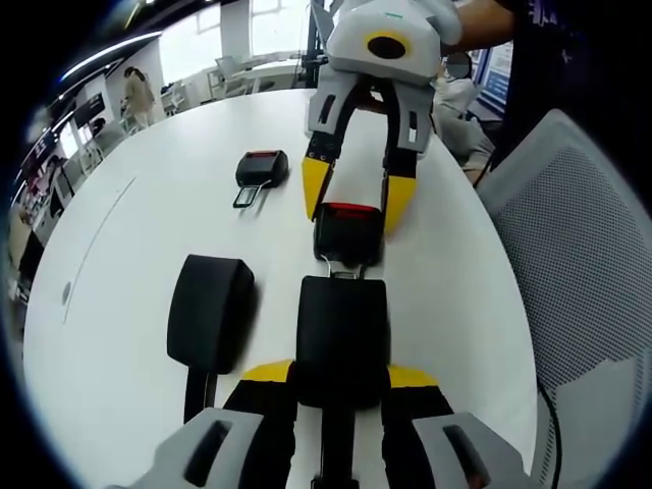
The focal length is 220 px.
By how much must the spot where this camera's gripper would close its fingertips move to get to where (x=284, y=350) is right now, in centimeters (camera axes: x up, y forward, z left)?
(-0.1, 1.4, 3.7)

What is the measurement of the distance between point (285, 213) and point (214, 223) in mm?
73

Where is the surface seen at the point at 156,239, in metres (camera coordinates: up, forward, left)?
(0.021, 0.172, 0.192)

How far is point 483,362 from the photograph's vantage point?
0.409 feet

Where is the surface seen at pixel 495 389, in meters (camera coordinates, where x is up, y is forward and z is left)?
(-0.103, 0.111, -0.127)

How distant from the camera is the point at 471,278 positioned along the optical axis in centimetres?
16.4

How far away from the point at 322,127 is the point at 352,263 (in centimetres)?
10.8

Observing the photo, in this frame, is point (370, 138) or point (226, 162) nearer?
point (226, 162)

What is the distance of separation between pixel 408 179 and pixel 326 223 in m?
0.072

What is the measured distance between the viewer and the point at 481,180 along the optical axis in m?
0.242

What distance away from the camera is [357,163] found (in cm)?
24.2

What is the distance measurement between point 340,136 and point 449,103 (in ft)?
4.997

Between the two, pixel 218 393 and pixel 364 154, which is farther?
pixel 364 154

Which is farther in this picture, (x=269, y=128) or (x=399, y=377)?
(x=269, y=128)

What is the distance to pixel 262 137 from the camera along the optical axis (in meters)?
0.282

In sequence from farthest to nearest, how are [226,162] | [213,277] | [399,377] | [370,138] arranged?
[370,138]
[226,162]
[213,277]
[399,377]

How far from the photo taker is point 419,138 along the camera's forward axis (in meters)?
0.139

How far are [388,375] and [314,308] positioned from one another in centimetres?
5.3

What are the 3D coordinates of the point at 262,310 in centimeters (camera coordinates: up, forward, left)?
(-3.6, 14.3, 5.2)

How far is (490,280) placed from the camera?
163 millimetres

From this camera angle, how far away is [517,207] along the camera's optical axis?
0.193 m

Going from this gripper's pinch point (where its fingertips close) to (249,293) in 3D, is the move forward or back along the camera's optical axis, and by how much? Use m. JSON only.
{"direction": "forward", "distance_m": 0.024}

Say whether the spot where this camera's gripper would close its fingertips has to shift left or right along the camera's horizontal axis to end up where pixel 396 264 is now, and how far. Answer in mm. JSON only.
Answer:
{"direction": "right", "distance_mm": 46}

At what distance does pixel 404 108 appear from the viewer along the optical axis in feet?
0.432

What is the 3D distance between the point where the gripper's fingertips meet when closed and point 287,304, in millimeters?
55

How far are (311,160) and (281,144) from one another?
15.5 centimetres

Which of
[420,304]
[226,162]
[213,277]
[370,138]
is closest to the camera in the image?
[213,277]
